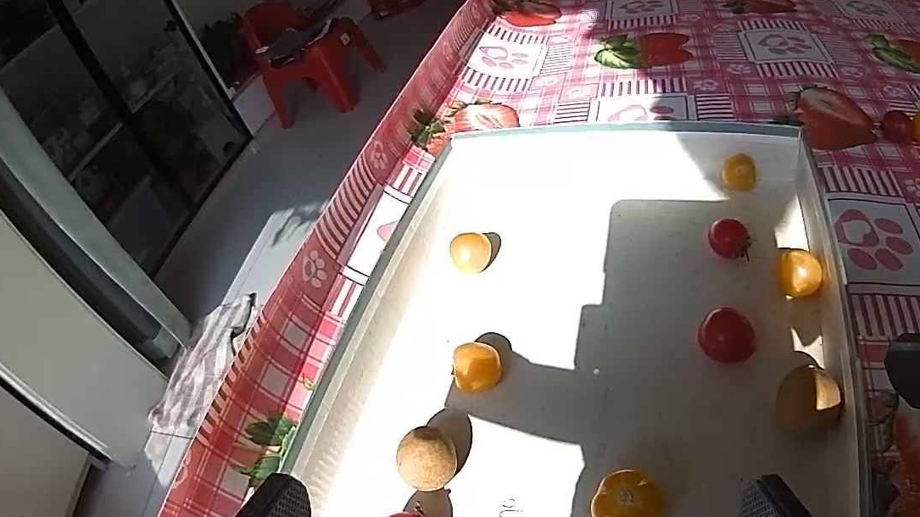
Pushing the red cherry tomato located at (723, 335) over toward the brownish fruit located at (426, 458): left or right, camera view?
Options: left | right
Answer: left
Which direction, left or right from the camera's perspective, does the brownish fruit located at (426, 458) travel if someone pushes it directly away from the red cherry tomato located at (723, 335)?
Options: left | right
Answer: left
Which side of the image is free of the yellow tomato located at (625, 508), left or right?
Options: right | left
Answer: left
For the yellow tomato located at (625, 508) to come early in a sideways sweep across the picture, which side should the sweep start on, left or right?
Options: left | right
Answer: right
